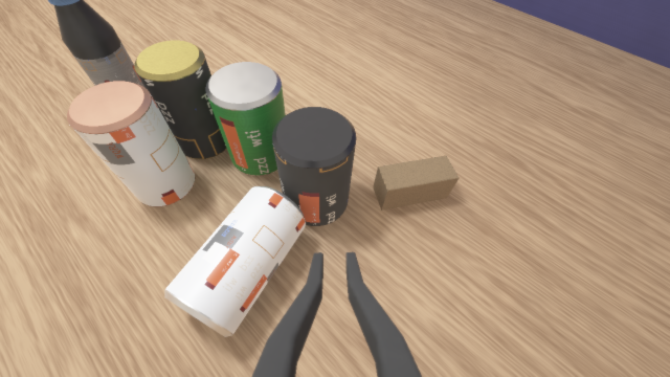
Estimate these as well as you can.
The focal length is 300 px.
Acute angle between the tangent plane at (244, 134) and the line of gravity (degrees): 0 degrees
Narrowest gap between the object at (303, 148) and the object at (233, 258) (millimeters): 6 mm
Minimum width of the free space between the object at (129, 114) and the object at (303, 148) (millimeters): 108 mm
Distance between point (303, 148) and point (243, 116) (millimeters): 79 mm
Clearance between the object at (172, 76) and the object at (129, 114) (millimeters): 10 mm
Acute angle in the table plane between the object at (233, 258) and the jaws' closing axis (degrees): 61 degrees
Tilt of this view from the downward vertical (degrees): 35 degrees
